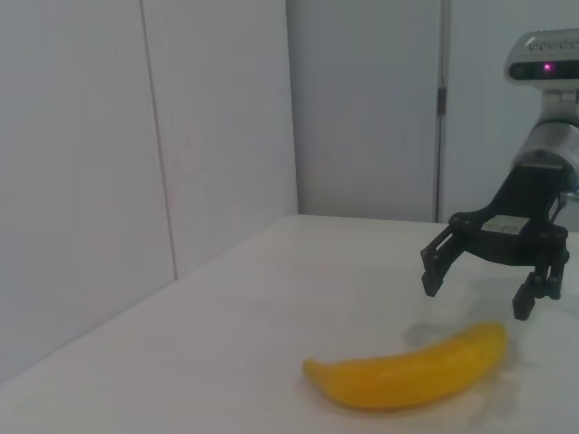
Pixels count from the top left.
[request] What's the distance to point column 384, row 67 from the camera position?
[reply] 0.87 m.
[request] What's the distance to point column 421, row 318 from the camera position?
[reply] 0.56 m.
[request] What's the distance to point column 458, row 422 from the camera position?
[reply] 0.40 m.
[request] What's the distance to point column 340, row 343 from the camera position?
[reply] 0.52 m.
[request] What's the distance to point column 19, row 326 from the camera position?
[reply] 0.49 m.
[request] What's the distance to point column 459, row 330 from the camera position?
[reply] 0.53 m.
